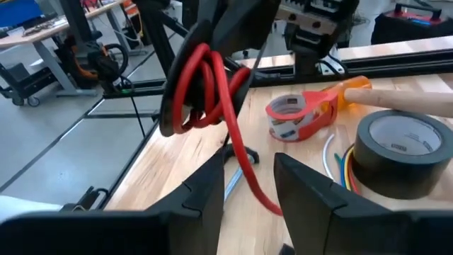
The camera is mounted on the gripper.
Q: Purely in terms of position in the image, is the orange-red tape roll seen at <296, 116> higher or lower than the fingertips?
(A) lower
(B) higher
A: B
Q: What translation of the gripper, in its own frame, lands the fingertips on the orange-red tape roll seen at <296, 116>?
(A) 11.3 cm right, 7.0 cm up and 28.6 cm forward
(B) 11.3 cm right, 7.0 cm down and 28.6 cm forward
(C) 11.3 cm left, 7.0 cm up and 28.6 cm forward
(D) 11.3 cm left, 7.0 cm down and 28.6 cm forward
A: B
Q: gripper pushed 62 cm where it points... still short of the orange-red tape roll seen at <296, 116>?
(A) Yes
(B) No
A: B
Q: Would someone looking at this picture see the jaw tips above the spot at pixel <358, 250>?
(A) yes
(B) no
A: A
